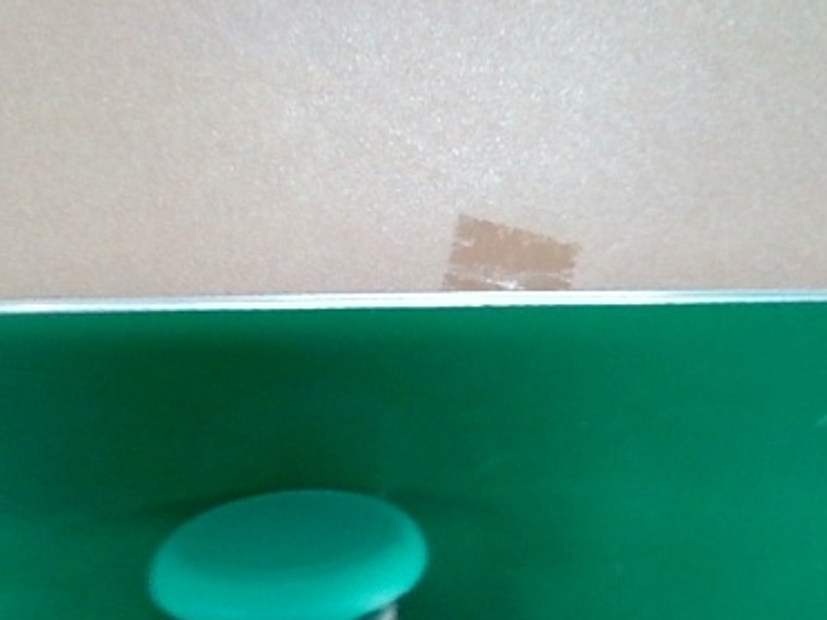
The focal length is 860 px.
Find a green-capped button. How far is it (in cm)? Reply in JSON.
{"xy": [283, 570], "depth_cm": 11.8}
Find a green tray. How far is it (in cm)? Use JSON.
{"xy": [781, 541], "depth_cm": 14.2}
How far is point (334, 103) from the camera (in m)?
0.195
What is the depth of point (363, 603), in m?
0.117
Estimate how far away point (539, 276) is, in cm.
20.4
